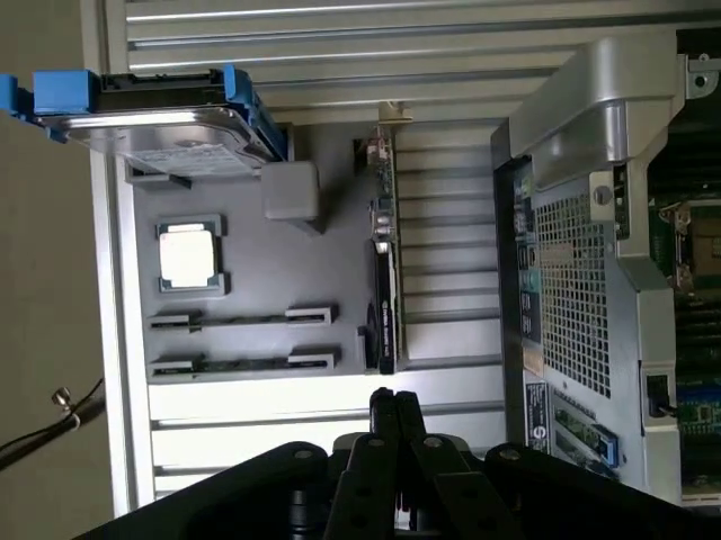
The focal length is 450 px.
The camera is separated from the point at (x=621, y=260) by 22cm.
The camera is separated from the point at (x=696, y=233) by 35cm.
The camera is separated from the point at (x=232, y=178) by 36cm.
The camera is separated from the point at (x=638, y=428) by 21cm.
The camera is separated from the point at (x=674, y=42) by 20cm.
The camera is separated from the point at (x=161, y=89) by 21cm.
